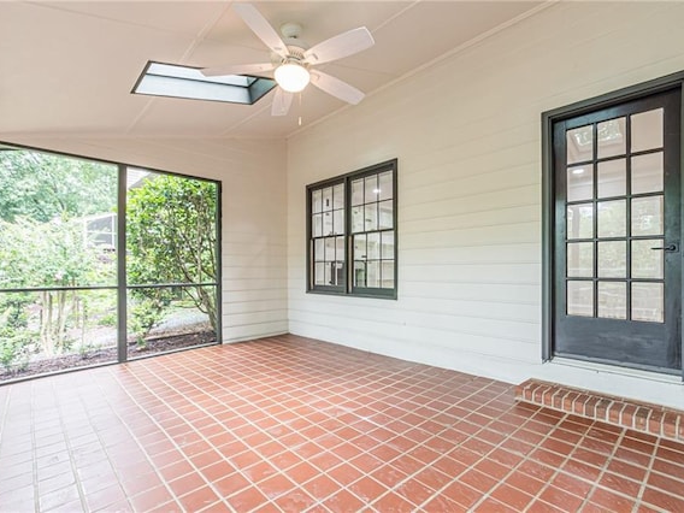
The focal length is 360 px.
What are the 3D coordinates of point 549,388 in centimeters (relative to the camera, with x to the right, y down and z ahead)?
(174, 110, 302)

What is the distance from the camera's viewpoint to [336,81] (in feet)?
9.84

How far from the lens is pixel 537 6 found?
10.4 ft

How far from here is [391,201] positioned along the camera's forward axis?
14.9 ft

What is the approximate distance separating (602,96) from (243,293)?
4848 mm

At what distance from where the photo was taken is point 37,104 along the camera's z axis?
3.16 m

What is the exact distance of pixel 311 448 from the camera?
2.31 metres

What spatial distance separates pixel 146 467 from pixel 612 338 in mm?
3471

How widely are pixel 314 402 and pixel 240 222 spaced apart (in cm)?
332

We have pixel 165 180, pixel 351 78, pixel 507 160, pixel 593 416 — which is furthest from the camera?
pixel 165 180

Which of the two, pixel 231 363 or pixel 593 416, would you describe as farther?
pixel 231 363

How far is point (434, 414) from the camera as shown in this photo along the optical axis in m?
2.78

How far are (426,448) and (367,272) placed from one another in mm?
2859

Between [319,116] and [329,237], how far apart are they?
5.92 ft

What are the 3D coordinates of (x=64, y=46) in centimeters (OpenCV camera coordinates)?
(-197, -149, 252)

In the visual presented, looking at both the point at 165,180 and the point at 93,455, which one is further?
the point at 165,180

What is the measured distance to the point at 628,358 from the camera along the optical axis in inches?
111

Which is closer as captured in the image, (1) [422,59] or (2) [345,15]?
(2) [345,15]

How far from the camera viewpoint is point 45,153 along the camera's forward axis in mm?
3910

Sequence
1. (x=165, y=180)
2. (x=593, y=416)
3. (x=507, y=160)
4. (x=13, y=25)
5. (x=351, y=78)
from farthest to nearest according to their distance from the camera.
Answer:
(x=165, y=180), (x=351, y=78), (x=507, y=160), (x=593, y=416), (x=13, y=25)

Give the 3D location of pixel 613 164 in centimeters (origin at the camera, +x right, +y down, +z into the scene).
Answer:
(221, -75, 294)

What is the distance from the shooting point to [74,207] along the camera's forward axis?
14.5 feet

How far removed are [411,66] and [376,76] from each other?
0.41m
